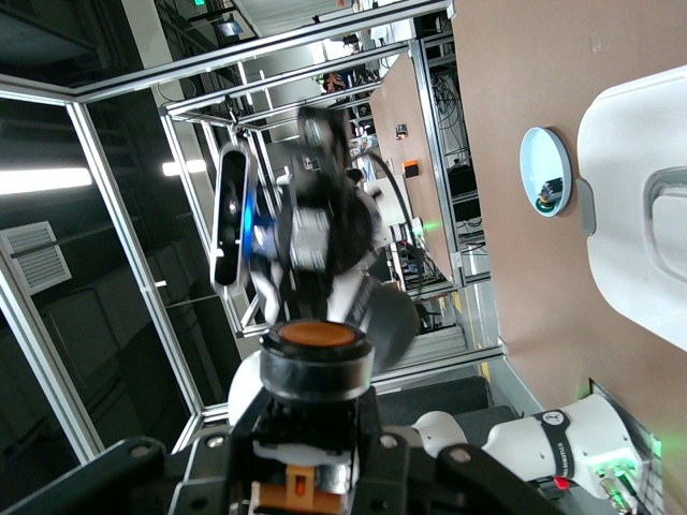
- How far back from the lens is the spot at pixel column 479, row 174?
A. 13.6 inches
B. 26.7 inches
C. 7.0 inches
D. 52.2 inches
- D
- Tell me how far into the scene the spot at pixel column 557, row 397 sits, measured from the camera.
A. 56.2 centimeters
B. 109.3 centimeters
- B
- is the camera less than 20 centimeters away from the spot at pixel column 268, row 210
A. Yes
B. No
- B
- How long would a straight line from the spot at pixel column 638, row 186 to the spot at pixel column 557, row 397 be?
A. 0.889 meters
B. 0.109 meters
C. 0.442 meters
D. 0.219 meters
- A
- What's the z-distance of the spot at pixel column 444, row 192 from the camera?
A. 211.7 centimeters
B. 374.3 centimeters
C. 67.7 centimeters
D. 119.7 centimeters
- A
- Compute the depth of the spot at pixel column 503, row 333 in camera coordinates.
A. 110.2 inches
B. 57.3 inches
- B
